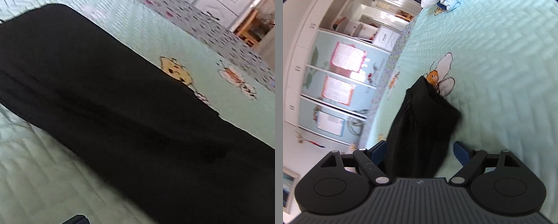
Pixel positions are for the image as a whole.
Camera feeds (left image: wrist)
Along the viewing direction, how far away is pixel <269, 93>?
approx. 0.910 metres

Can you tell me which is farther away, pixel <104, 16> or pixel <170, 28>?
pixel <170, 28>

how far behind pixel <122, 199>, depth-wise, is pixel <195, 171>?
approx. 0.061 metres

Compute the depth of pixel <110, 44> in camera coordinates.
approx. 0.356 metres

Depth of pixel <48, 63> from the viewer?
approx. 0.283 metres

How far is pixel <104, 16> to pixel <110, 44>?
approx. 0.217 metres

